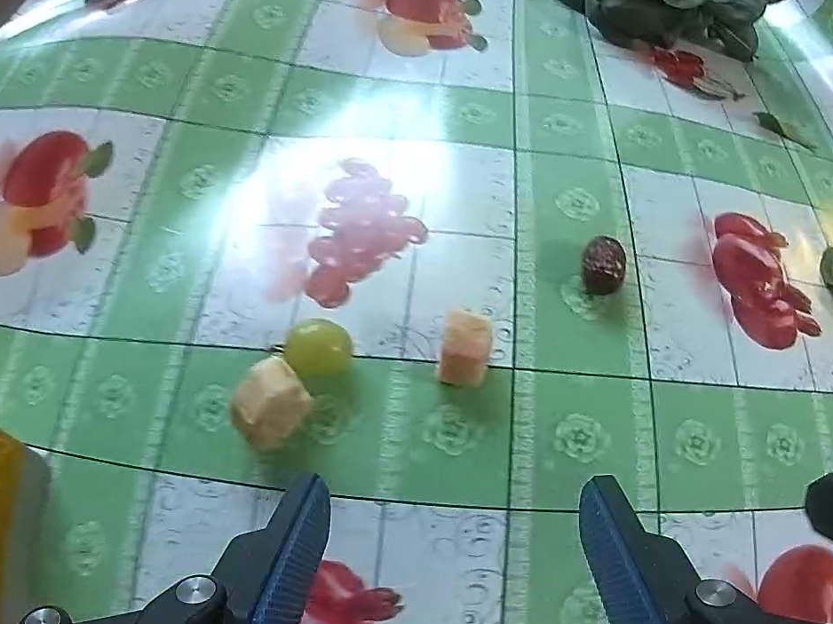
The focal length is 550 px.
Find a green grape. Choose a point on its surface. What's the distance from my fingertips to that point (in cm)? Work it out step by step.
Where the fingertips would meet: at (451, 499), depth ≈ 13.1 cm
Green grape: at (318, 348), depth ≈ 20.6 cm
Forward = object depth − fingertip depth = 20.6 − 13.1 = 7.5 cm
Right of the fingertips ≈ -5.1 cm
Down from the fingertips ≈ -3.8 cm
Distance = √(forward² + right² + down²) = √(7.5² + (-5.1)² + (-3.8)²) = 9.8 cm
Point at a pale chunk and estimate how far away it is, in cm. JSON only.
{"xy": [269, 399], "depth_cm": 18.5}
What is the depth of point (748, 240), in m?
0.27
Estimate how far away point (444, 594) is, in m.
0.18
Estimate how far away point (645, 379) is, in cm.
22.9
